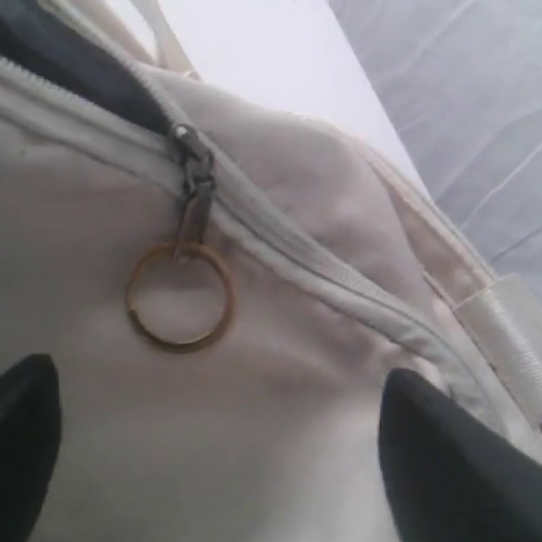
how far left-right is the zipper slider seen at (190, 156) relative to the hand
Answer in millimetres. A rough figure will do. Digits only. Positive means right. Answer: -7
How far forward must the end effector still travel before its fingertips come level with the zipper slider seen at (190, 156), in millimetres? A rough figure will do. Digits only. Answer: 35
